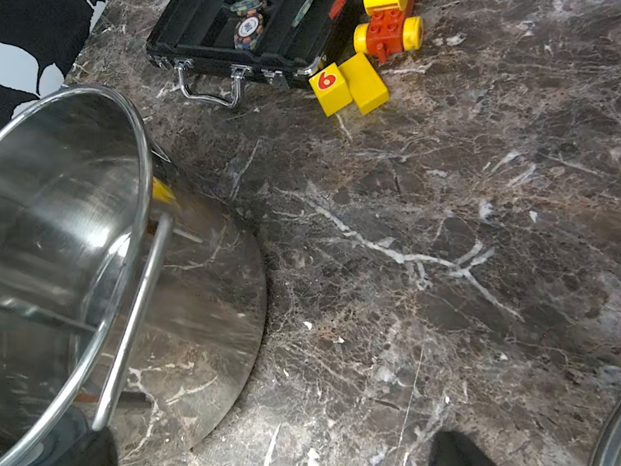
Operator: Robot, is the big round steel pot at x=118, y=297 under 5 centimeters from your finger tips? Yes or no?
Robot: No.
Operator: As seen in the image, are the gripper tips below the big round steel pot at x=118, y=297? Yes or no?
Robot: Yes.
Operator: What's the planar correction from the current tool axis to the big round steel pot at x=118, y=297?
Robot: Left: 7.3 centimeters, down: 2.4 centimeters.
